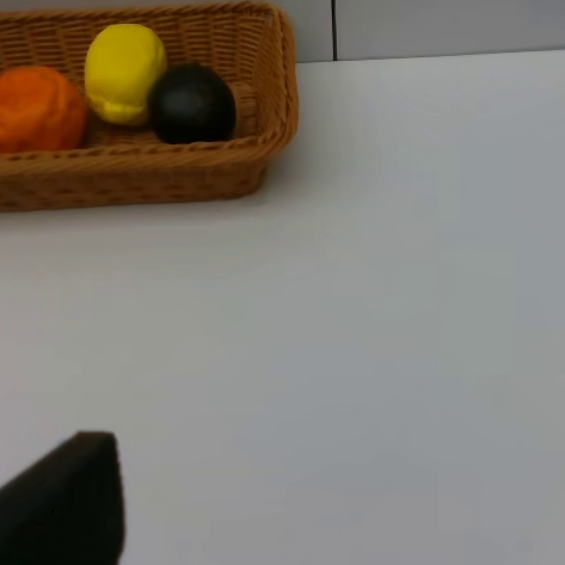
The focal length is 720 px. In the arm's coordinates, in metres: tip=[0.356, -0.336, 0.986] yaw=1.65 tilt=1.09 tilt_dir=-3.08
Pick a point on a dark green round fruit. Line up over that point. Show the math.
Dark green round fruit: at (191, 103)
Spot straight below the gripper: below the image
Gap right in the image ≈ -0.117 m
Gap up in the image ≈ 0.373 m
Image right, in the arm's axes = (cos(yaw), sin(yaw)) = (cos(1.65), sin(1.65)) = (-0.079, 0.997)
Image up, in the arm's axes = (-sin(yaw), cos(yaw)) = (-0.997, -0.079)
Move = gap right · image right + gap up · image up = -0.117 · (-0.079, 0.997) + 0.373 · (-0.997, -0.079) = (-0.363, -0.146) m
Target = tip + move = (0.356, -0.336) + (-0.363, -0.146) = (-0.007, -0.482) m
Distance to move = √((-0.363)² + (-0.146)²) = 0.391 m
Lined up already (within 0.02 m)? 0.391 ≥ 0.02, so no
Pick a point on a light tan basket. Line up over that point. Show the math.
Light tan basket: at (124, 170)
Spot straight below the gripper: below the image
Gap right in the image ≈ -0.150 m
Gap up in the image ≈ 0.305 m
Image right, in the arm's axes = (cos(yaw), sin(yaw)) = (cos(1.65), sin(1.65)) = (-0.079, 0.997)
Image up, in the arm's axes = (-sin(yaw), cos(yaw)) = (-0.997, -0.079)
Move = gap right · image right + gap up · image up = -0.150 · (-0.079, 0.997) + 0.305 · (-0.997, -0.079) = (-0.292, -0.174) m
Target = tip + move = (0.356, -0.336) + (-0.292, -0.174) = (0.064, -0.510) m
Distance to move = √((-0.292)² + (-0.174)²) = 0.340 m
Lined up already (within 0.02 m)? 0.340 ≥ 0.02, so no
